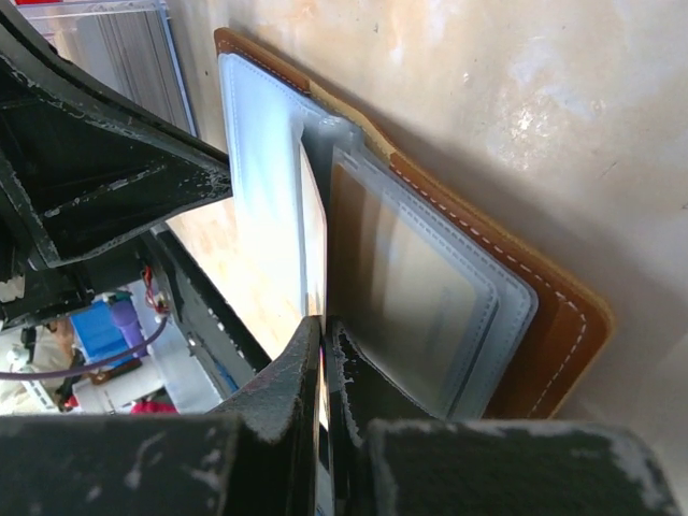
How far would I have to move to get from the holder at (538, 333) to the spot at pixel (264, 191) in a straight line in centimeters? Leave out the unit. 11.1
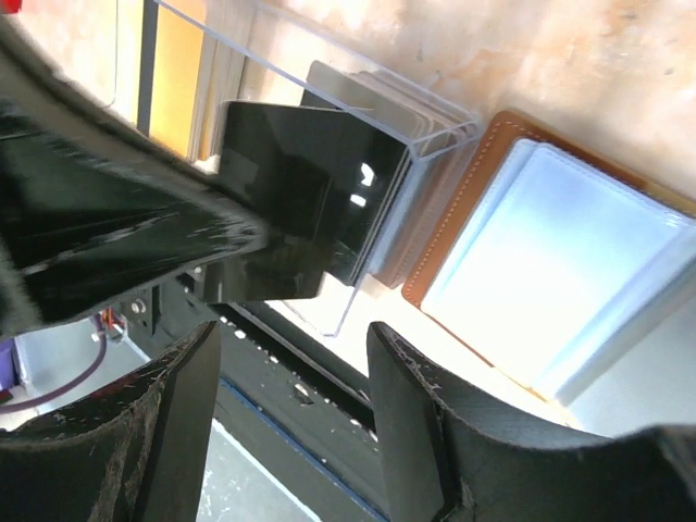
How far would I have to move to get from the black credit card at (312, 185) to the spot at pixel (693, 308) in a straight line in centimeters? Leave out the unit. 13.6
